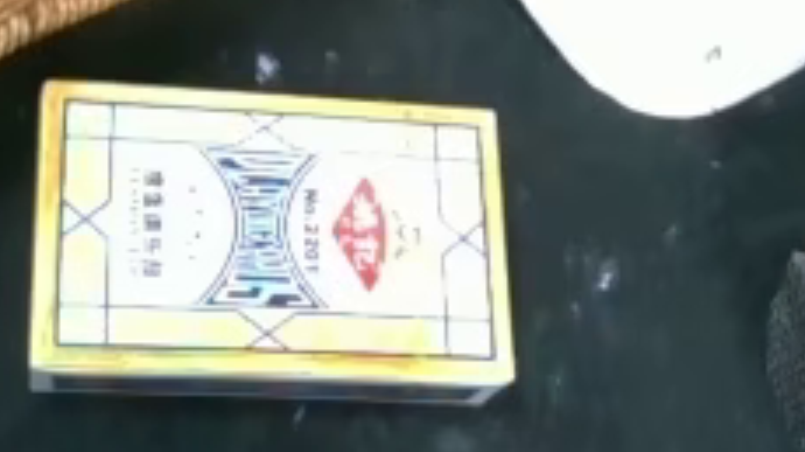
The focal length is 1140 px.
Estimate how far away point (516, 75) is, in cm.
26.6
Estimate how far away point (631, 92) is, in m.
0.266
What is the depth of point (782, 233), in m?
0.264
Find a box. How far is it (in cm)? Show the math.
Pixel: (271, 257)
Edges: (38, 235), (503, 251)
Span in the image = √((503 - 38)² + (251 - 235)²) = 465 px
Physical span ≈ 9.4 cm
Distance from the camera = focal length · physical span / span in the image = 1140 · 9.4 / 465 = 23.0 cm
